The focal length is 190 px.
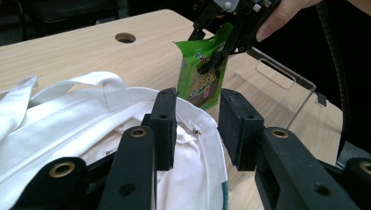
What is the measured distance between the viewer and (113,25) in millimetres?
491

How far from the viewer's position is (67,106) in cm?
19.6

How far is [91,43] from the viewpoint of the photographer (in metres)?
0.419

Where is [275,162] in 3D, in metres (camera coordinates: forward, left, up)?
(0.063, -0.030, -0.019)

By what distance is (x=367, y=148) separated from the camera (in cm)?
115.2

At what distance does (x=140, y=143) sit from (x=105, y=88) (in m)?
0.153

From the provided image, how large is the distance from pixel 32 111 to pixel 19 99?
0.068ft

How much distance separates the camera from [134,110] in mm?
236

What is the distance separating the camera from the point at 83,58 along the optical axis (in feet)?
1.253

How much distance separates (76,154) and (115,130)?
67mm

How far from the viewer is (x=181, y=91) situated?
252 mm

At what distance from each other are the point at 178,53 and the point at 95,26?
8.61 inches

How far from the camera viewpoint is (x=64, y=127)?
0.634 feet

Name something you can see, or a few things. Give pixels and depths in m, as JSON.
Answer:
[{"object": "bin wall", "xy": [279, 87], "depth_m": 0.465}]

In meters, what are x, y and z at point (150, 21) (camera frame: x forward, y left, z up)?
(0.554, 0.098, 0.244)

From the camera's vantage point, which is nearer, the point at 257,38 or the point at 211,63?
the point at 257,38

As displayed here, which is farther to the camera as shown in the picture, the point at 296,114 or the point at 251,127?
the point at 296,114

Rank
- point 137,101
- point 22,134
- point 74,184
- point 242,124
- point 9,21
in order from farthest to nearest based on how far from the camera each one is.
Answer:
point 9,21 > point 137,101 > point 22,134 > point 242,124 > point 74,184
